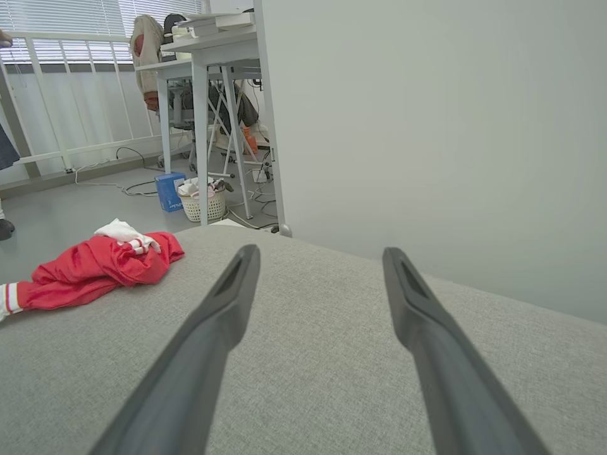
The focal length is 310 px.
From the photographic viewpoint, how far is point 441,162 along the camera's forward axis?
0.54 metres

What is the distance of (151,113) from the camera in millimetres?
2911

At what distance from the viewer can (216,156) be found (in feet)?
9.49

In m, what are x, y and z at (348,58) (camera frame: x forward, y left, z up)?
(0.575, -0.083, 0.317)

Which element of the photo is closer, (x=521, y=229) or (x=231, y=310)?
(x=231, y=310)

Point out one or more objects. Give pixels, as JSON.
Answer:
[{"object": "blinded windows", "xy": [71, 19]}]

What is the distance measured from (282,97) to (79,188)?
2.38 meters

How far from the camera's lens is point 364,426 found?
216 mm

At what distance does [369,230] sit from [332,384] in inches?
18.61

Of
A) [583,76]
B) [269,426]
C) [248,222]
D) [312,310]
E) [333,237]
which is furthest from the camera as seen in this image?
[248,222]

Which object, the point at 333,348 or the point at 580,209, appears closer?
the point at 333,348

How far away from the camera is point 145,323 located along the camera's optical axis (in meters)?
0.34

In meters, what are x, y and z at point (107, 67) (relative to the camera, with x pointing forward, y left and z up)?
(2.560, 1.641, 1.340)

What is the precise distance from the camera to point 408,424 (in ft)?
0.70

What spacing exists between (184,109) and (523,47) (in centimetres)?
250.3

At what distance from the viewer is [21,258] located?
1334mm

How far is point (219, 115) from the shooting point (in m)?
2.44

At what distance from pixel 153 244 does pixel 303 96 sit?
44.3 centimetres
